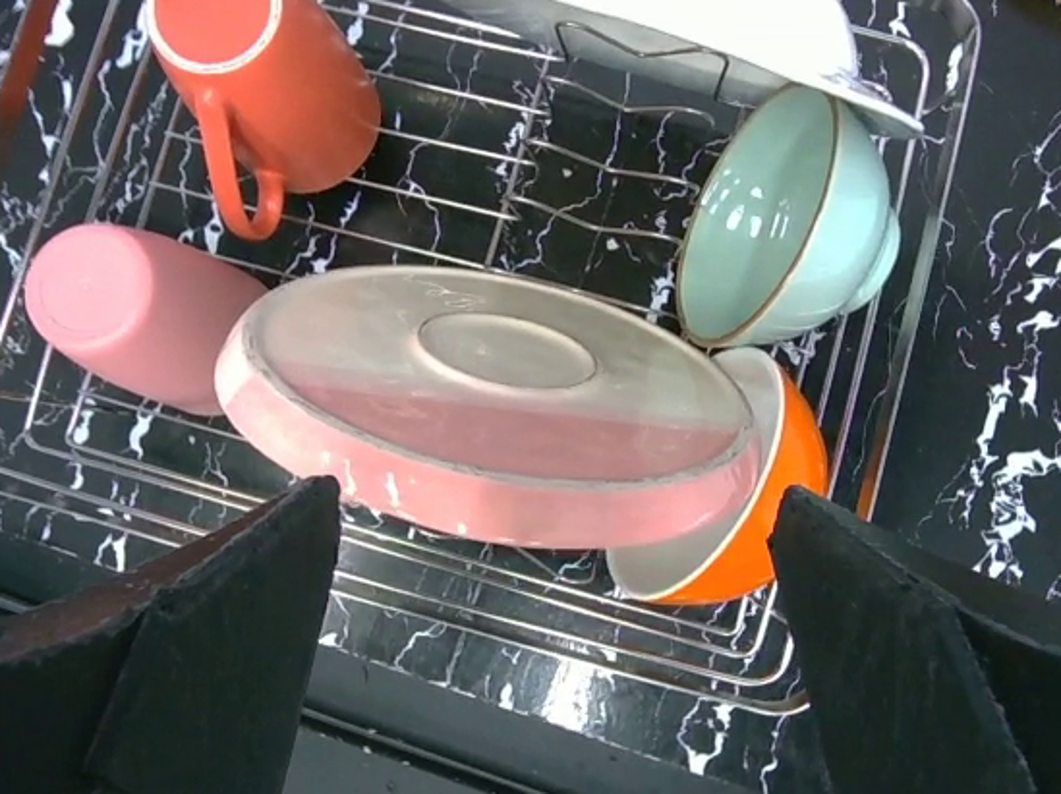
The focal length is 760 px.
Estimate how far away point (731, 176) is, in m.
0.38
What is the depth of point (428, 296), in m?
0.32
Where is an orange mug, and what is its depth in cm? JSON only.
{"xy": [277, 89], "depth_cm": 31.8}
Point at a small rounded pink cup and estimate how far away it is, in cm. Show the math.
Location: (122, 300)
Opposite edges: (108, 381), (163, 237)
Size in pixels = √((163 - 108)² + (381 - 237)²) = 154 px
True size ≈ 6.4 cm
Distance = focal length × true size / size in pixels = 760 × 6.4 / 154 = 31.6 cm
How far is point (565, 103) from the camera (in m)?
0.43
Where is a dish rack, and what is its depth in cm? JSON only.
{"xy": [532, 161], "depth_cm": 42.8}
